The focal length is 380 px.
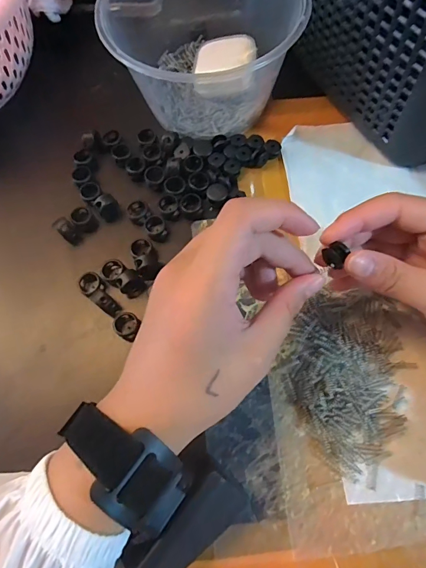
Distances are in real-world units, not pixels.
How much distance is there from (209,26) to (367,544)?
41.9 centimetres

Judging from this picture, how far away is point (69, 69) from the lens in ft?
1.222

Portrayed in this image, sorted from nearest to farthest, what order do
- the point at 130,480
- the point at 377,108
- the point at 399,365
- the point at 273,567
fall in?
the point at 130,480 → the point at 273,567 → the point at 399,365 → the point at 377,108

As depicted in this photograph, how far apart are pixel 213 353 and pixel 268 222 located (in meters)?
0.064

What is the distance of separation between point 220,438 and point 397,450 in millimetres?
106

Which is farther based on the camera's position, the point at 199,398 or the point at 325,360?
the point at 325,360

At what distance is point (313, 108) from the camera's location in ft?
1.088

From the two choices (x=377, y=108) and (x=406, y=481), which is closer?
(x=406, y=481)

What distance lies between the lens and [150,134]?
0.320 metres

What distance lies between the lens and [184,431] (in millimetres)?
187

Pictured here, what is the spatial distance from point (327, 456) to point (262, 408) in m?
0.046

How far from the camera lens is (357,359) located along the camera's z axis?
247 mm

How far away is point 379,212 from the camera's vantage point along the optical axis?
0.665 ft

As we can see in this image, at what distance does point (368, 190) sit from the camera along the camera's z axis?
295 mm

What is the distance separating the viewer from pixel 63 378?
10.20 inches

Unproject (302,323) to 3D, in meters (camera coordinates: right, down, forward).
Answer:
(0.060, 0.026, 0.259)

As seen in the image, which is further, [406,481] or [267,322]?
[406,481]

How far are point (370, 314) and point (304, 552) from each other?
0.481 ft

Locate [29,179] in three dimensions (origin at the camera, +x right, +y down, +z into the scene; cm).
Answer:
(-17.6, -10.1, 36.6)

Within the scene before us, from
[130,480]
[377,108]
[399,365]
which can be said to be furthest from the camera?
[377,108]

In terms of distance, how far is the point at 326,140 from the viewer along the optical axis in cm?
31.2

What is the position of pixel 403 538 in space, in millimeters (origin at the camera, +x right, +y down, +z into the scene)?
(106, 141, 218)

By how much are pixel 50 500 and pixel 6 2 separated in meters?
0.344
